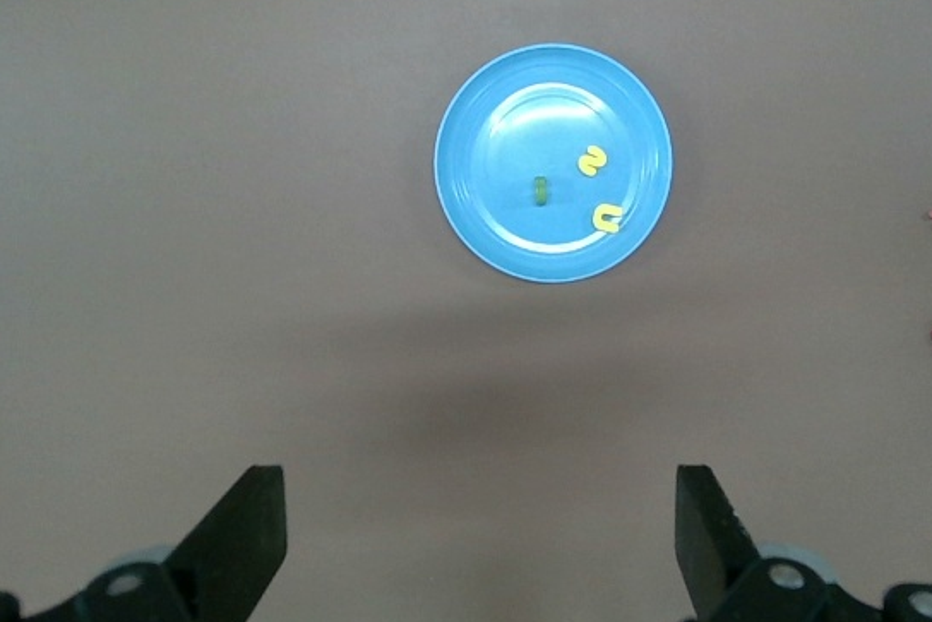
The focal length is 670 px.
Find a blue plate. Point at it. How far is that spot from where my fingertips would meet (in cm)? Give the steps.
Where the fingertips would meet: at (482, 479), depth ≈ 16.4 cm
Blue plate: at (555, 139), depth ≈ 57.0 cm
Ahead = object depth - fingertip depth = 57.0 - 16.4 = 40.6 cm
Right of the fingertips ≈ 3.7 cm
Down from the fingertips ≈ -13.8 cm
Distance = sqrt(ahead^2 + right^2 + down^2) = sqrt(40.6^2 + 3.7^2 + (-13.8)^2) = 43.0 cm
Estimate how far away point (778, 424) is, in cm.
61.0
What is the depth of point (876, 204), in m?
0.590
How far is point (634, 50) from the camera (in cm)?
57.0
